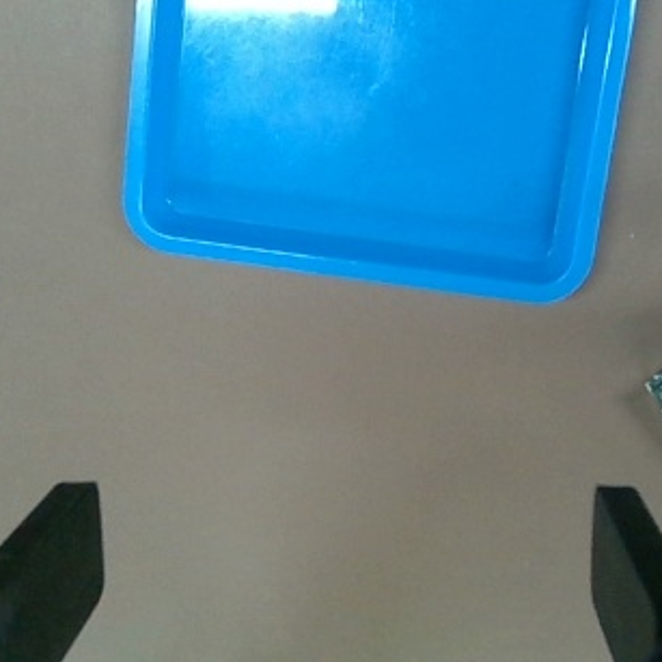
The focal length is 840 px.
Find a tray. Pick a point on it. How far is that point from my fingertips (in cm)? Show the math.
Where the fingertips would meet: at (346, 532), depth ≈ 16.4 cm
Tray: at (376, 93), depth ≈ 59.5 cm
Ahead = object depth − fingertip depth = 59.5 − 16.4 = 43.1 cm
Right of the fingertips ≈ -0.6 cm
Down from the fingertips ≈ -14.9 cm
Distance = √(ahead² + right² + down²) = √(43.1² + (-0.6)² + (-14.9)²) = 45.6 cm
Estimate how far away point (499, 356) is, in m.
0.626
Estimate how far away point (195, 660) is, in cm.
68.3
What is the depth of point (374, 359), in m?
0.630
